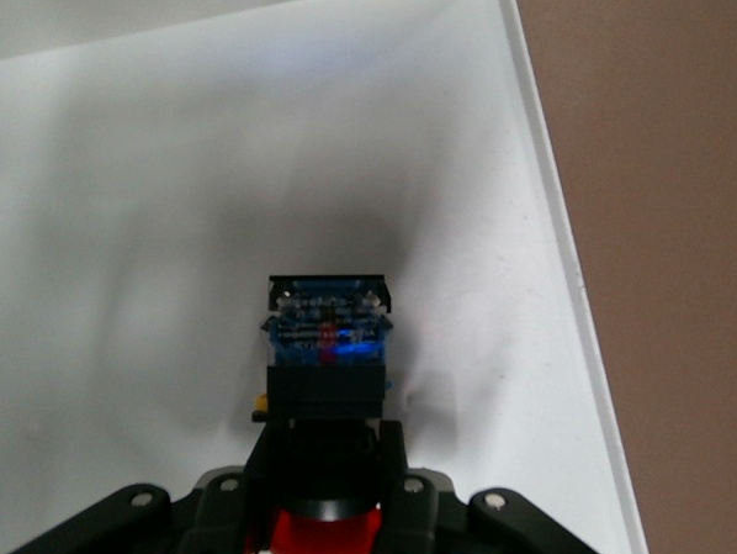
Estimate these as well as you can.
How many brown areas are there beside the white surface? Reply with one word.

One

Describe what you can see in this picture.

Black gripper fingers reach in from the bottom edge towards a small black and blue object that looks electronic, over a white surface with a raised edge and a brown area to the right.

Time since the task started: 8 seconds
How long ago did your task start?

8 seconds ago

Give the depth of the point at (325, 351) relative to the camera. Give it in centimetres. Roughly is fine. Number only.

14

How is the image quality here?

The picture is rather soft and grainy, with blurry shadows on the white surface.

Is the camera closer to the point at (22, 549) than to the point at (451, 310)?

yes

